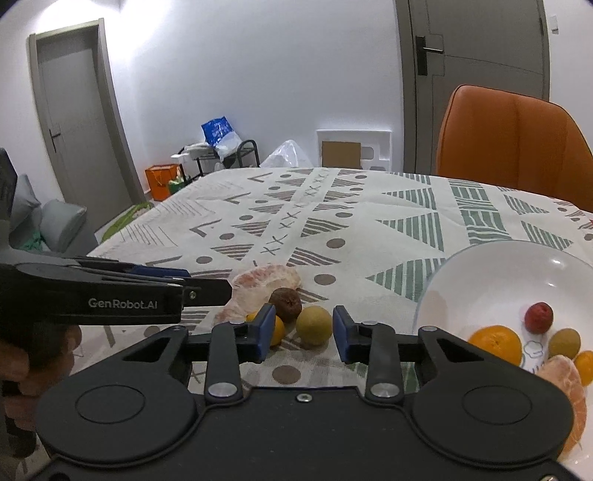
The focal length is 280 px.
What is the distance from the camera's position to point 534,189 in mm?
506

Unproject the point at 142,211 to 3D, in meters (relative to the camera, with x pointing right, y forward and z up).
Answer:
(-1.507, 2.258, 0.305)

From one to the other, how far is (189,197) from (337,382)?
403 millimetres

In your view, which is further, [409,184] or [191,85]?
[191,85]

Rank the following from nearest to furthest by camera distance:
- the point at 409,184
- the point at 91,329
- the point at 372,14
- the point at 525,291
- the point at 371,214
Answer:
1. the point at 525,291
2. the point at 91,329
3. the point at 371,214
4. the point at 409,184
5. the point at 372,14

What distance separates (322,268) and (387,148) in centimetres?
148.0

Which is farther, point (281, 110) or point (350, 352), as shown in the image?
point (281, 110)

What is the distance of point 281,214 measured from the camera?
340mm

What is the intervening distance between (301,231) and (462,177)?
1.384 feet

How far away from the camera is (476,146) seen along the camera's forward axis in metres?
0.50

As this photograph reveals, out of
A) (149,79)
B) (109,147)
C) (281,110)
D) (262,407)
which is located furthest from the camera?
(109,147)

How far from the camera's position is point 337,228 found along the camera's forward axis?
291 millimetres

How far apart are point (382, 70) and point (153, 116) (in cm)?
197.7

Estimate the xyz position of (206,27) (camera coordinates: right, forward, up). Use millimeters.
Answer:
(-698, 1424, 1551)

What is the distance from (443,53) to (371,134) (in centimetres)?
66.9

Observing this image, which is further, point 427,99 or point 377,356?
point 427,99

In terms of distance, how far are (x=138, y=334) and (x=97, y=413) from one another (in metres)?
0.20

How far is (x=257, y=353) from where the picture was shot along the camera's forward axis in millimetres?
93

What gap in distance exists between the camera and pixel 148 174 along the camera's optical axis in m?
2.29

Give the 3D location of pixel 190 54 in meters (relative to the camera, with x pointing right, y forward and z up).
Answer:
(-0.857, 1.592, 1.433)

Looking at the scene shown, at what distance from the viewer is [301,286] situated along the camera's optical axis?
0.774 ft

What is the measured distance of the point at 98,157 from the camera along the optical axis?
2001 millimetres

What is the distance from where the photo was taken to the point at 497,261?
0.18m
